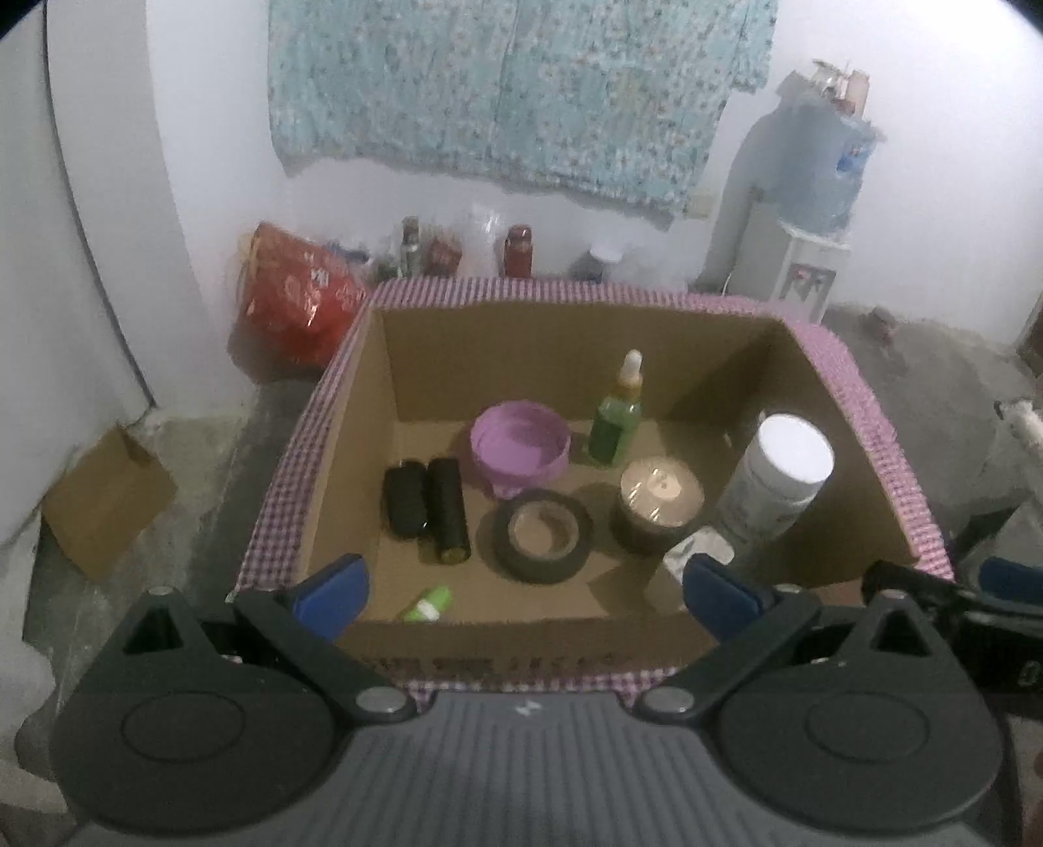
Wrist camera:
If the image is given a quarter turn counterclockwise, would the pink lid end up below or above the white canister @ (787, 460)?
below
Would a robot be mistaken if it reported that the white canister appears left of the green dropper bottle @ (617, 419) in the camera image?
yes
In a camera frame with z pointing forward, is the z-offset from the pink lid to the white canister negative or positive?
negative
